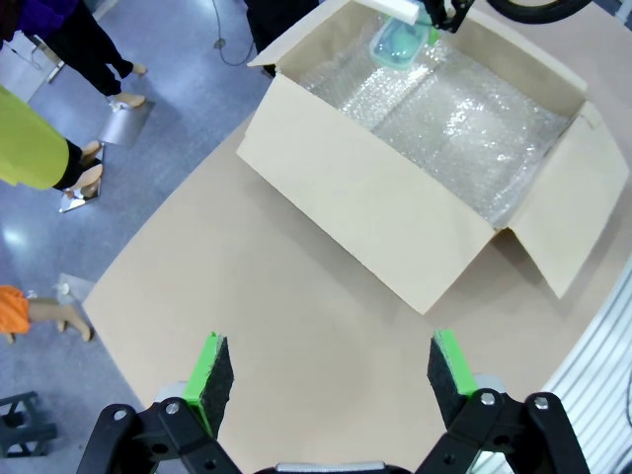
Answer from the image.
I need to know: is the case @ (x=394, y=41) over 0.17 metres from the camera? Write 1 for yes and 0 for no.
1
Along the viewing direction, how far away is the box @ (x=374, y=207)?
About 40.5 centimetres
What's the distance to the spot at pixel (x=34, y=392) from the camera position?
About 149.8 centimetres
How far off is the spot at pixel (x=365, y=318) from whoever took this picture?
About 44.7 centimetres
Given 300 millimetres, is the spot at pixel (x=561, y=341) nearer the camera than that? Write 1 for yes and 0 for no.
0
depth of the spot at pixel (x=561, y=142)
About 35.8 centimetres
